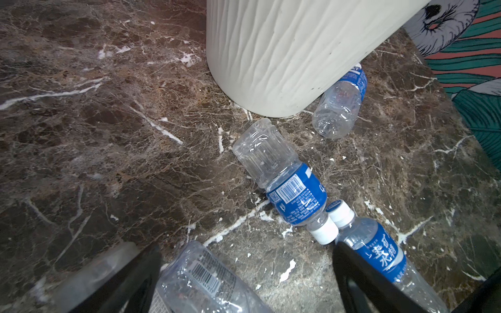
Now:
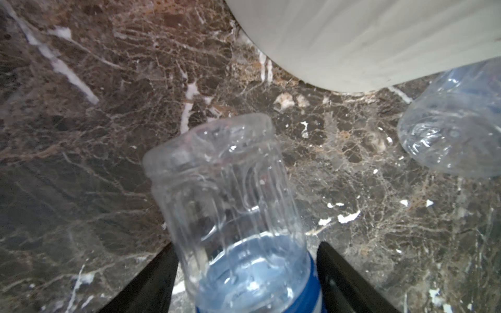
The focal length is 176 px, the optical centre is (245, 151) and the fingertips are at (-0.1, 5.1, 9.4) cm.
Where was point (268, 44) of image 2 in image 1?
[248, 104]
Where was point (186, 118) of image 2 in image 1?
[220, 142]
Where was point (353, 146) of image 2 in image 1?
[297, 138]
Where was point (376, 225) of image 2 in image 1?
[323, 173]
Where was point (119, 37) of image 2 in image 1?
[186, 116]
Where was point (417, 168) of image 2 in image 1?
[331, 142]
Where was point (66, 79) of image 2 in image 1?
[168, 137]
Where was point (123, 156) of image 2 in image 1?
[197, 164]
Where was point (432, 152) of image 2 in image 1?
[330, 131]
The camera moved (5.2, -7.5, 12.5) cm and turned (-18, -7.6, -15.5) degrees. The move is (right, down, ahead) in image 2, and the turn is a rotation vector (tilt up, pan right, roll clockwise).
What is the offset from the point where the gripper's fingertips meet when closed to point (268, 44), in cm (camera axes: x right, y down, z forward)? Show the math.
In image 1: (248, 104)
Lens distortion: small, but non-square pixels can throw off triangulation
Depth ≈ 11.6 cm
Right of the camera ≈ 1.5 cm
Down from the camera ≈ -6.6 cm
From the fingertips = (right, down, depth) − fingertips = (1.5, -6.6, 11.6) − (-0.1, 5.1, 9.4) = (1.6, -11.7, 2.2) cm
Would the fingertips close on that exact spot? no
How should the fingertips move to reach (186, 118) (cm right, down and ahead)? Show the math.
In image 1: (220, 142)
Lens distortion: small
Without the rotation = (220, 142) rotated by (18, 7.6, 15.5) degrees = (254, 81)
Shift in x = 254 − 186 = 68 px
Pixels from centre = 254 − 245 = 9 px
Depth = (focal length × move right − pixels from centre × move ahead) / shift = (176 × 5.2 − 9 × 12.5) / 68 = (915.2 − 112.5) / 68 = 802.7 / 68 = 11.8 cm
Right of the camera ≈ -4.0 cm
Down from the camera ≈ -2.0 cm
From the fingertips = (right, down, depth) − fingertips = (-4.0, -2.0, 11.8) − (-0.1, 5.1, 9.4) = (-3.9, -7.1, 2.4) cm
Would the fingertips close on that exact spot? no
